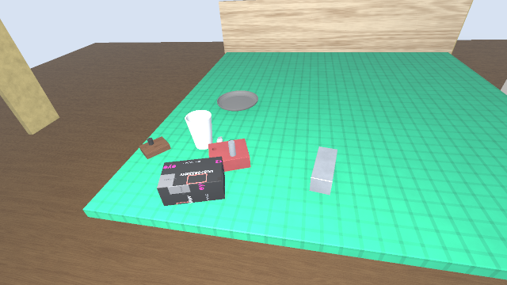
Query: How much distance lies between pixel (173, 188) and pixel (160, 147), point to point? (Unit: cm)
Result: About 21.7 cm.
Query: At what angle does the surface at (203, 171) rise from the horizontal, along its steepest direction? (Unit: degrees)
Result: About 0°.
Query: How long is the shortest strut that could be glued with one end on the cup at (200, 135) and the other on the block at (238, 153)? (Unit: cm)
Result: About 2.3 cm.
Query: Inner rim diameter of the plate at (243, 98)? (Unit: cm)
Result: About 14.8 cm.
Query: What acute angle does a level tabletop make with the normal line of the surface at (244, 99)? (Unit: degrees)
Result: About 89°.
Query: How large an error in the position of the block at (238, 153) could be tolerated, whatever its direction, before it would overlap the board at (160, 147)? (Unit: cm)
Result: About 12.4 cm.
